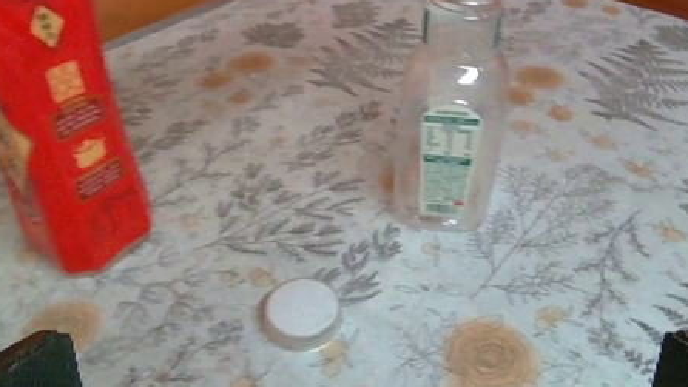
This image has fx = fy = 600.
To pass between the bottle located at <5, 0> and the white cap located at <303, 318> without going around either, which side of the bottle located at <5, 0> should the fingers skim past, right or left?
right

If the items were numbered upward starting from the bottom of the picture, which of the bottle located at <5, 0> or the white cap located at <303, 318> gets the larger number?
the bottle

